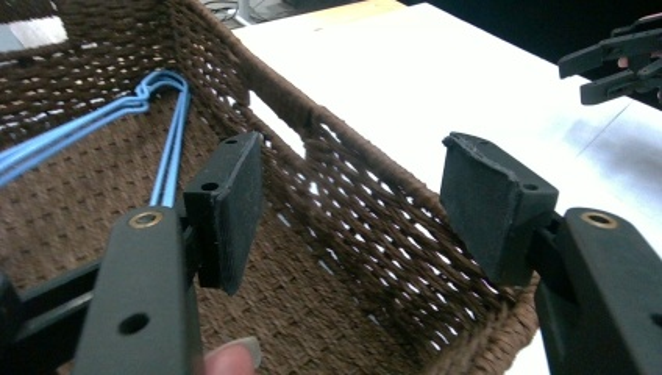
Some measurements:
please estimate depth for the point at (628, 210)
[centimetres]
34.1 cm.
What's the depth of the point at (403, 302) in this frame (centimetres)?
20.0 cm.
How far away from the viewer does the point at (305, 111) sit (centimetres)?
20.9 cm.
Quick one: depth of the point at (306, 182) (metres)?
0.234 m.
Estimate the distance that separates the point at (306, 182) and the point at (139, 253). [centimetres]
17.1 cm.
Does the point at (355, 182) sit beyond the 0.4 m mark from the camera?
No.
